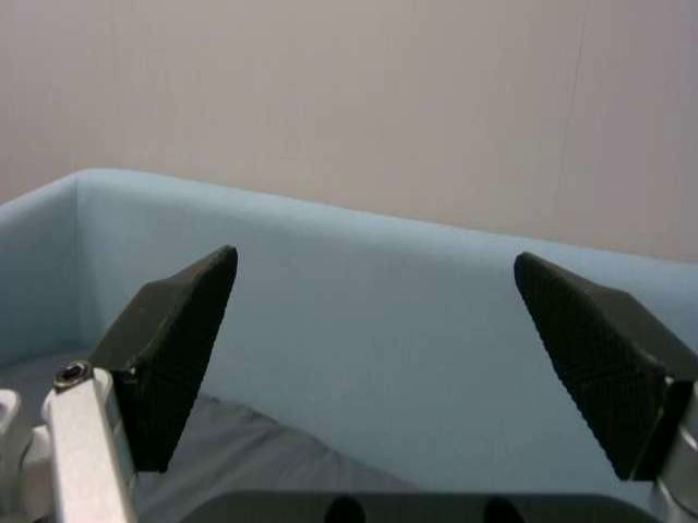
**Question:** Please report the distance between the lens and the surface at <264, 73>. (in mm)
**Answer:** 575 millimeters.

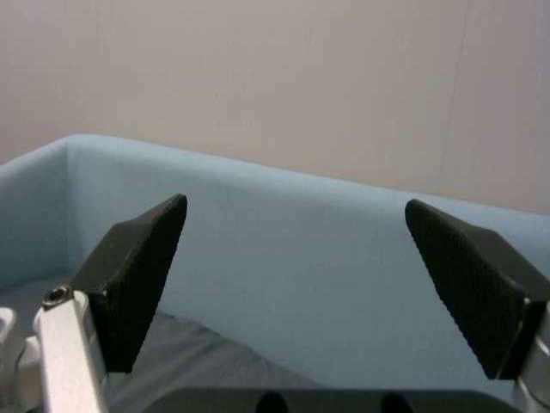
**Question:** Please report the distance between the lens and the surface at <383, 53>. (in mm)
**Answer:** 692 millimeters.

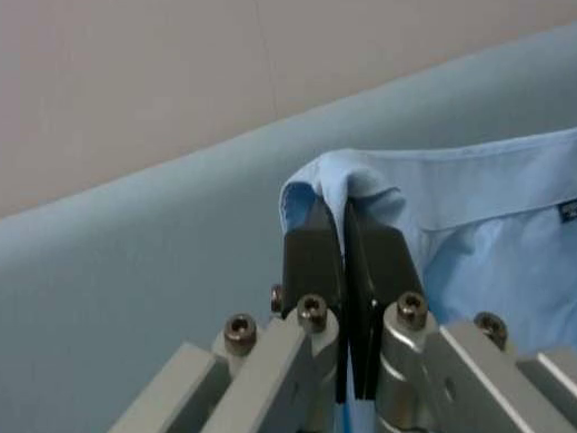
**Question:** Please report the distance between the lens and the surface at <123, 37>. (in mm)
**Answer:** 582 millimeters.

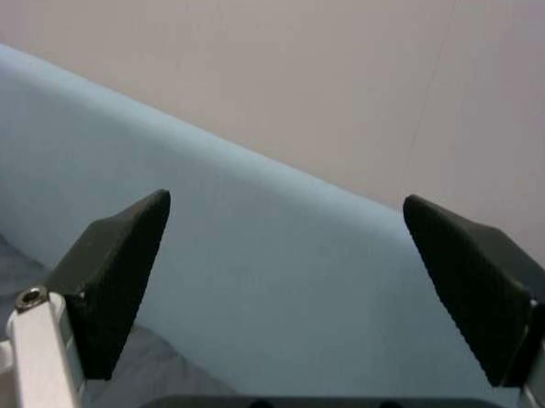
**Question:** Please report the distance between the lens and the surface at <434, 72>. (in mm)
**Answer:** 640 millimeters.

